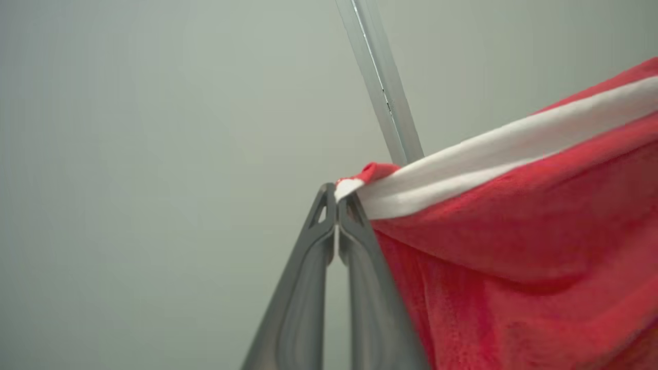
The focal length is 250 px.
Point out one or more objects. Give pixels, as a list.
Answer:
- white band (488, 160)

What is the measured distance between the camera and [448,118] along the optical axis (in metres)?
0.527

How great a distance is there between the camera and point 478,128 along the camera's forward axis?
0.541m

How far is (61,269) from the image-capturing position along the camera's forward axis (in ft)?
1.530

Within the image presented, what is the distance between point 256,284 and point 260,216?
0.499 feet

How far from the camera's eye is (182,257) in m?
0.499

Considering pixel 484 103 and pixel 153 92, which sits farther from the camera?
pixel 484 103

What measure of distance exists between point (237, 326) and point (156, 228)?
0.271m

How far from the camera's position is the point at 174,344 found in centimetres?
52.7

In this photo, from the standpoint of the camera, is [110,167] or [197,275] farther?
[197,275]

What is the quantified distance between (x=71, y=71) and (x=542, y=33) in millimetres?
929

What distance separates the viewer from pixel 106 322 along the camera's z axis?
498 mm

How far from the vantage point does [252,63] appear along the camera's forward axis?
45.0 centimetres

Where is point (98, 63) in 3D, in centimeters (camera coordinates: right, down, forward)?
(-39.7, -19.5, 41.2)

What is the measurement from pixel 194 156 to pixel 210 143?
1.59 inches

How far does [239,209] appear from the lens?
497 mm

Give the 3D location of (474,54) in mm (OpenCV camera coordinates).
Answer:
(302, -253, 509)
